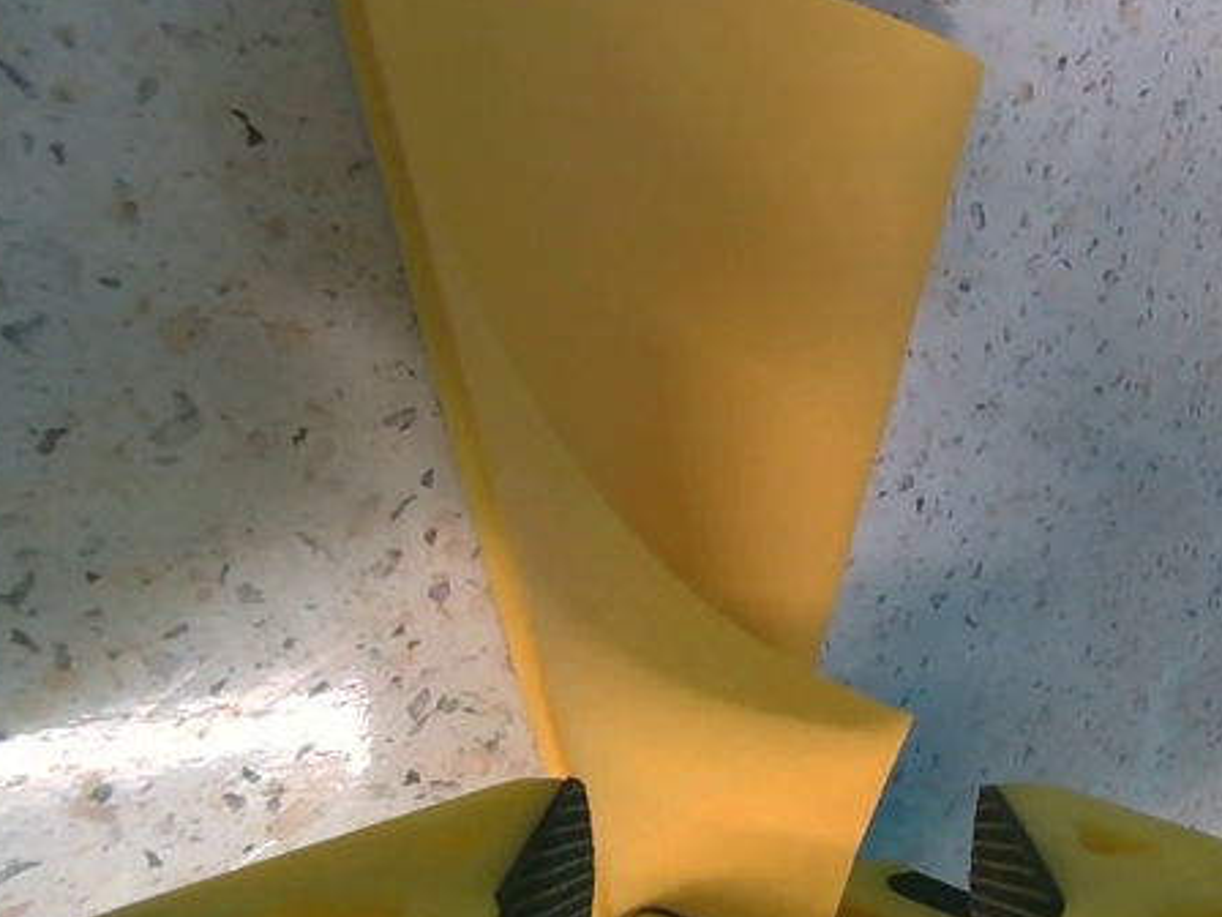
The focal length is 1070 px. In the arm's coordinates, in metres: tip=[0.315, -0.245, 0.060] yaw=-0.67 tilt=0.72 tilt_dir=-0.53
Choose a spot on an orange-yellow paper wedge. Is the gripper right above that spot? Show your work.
Orange-yellow paper wedge: at (666, 159)
Going straight down, the gripper lands at: (539, 634)
Gap right in the image: about 0.020 m
Gap up in the image: about 0.052 m
Image right, in the arm's axes = (cos(yaw), sin(yaw)) = (cos(-0.67), sin(-0.67)) = (0.784, -0.621)
Image up, in the arm's axes = (-sin(yaw), cos(yaw)) = (0.621, 0.784)
Move = gap right * image right + gap up * image up = 0.020 * (0.784, -0.621) + 0.052 * (0.621, 0.784) = (0.048, 0.028) m
Goal = tip + move = (0.315, -0.245) + (0.048, 0.028) = (0.363, -0.217) m
Length of the move = sqrt(0.048^2 + 0.028^2) = 0.056 m
Lined up (within 0.02 m)? 0.056 >= 0.02, so no
